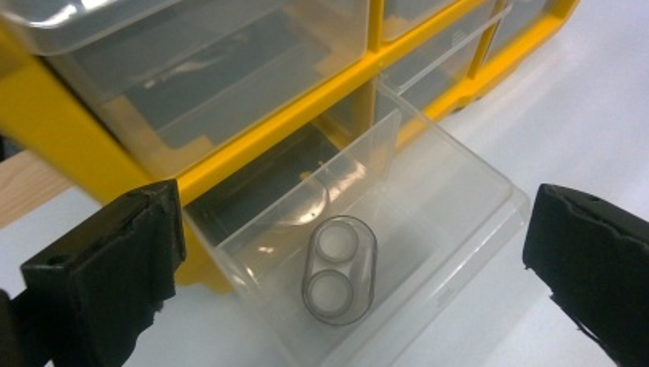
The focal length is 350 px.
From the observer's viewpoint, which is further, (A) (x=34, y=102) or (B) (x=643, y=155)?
(B) (x=643, y=155)

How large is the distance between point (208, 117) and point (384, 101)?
3.82 inches

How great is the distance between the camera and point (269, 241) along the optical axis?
18.0 centimetres

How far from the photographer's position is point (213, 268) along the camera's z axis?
185 mm

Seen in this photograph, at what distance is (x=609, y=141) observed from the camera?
0.919ft

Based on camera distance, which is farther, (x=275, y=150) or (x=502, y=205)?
(x=275, y=150)

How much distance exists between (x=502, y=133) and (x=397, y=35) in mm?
167

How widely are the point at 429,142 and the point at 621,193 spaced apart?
18.8 centimetres

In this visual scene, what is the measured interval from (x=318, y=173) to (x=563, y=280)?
0.347 ft

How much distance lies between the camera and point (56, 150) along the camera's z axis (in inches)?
3.68

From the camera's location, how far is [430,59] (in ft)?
0.655

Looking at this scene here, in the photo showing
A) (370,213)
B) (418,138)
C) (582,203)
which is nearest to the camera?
(582,203)

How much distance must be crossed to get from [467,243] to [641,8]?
1.307 ft

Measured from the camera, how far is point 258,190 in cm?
27.0

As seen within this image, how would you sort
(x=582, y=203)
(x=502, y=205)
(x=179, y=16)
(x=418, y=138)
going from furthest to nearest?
(x=418, y=138), (x=502, y=205), (x=179, y=16), (x=582, y=203)

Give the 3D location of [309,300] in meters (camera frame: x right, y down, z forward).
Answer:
(-0.009, 0.066, 0.195)

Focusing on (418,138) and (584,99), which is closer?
(418,138)

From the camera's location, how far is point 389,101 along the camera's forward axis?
0.184m

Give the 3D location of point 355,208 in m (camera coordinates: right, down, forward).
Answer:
(0.023, 0.019, 0.263)

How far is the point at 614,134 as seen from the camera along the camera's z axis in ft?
0.928

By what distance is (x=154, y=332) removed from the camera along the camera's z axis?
22.7 centimetres

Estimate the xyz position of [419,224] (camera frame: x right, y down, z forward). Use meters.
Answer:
(0.069, 0.030, 0.254)

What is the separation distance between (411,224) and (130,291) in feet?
0.703
